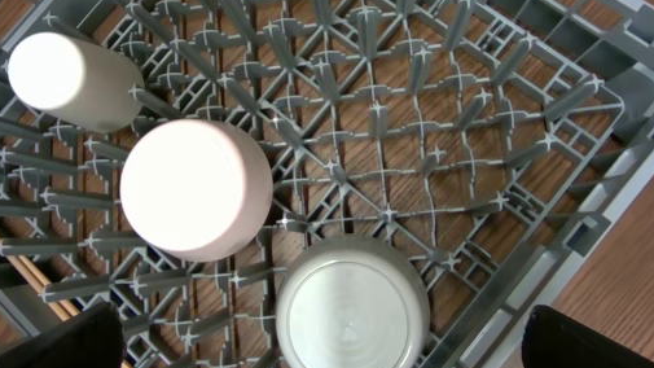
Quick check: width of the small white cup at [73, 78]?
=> ~6.2cm
